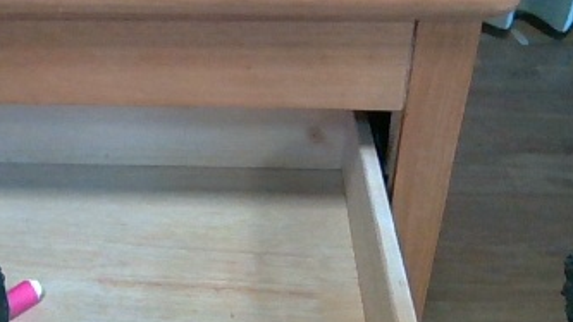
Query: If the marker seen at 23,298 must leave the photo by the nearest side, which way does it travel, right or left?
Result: left
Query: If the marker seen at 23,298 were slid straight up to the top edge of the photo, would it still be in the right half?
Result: no
